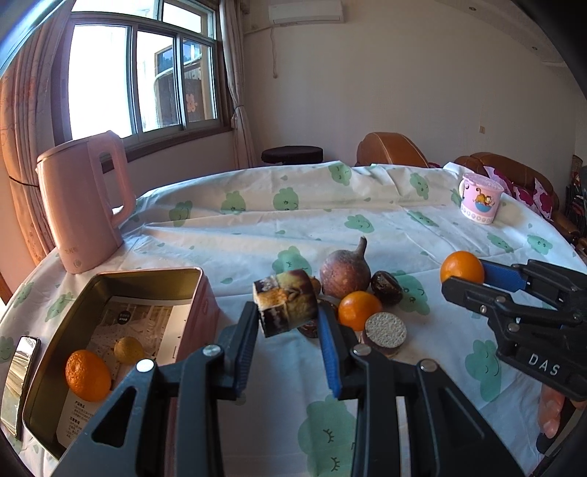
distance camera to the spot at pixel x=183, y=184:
39.2 centimetres
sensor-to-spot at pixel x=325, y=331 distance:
9.2 centimetres
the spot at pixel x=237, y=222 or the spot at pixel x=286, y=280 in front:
The spot at pixel x=286, y=280
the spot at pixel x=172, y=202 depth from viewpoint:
36.8 centimetres
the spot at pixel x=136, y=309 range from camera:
19.8 centimetres
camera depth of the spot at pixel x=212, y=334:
17.4 centimetres
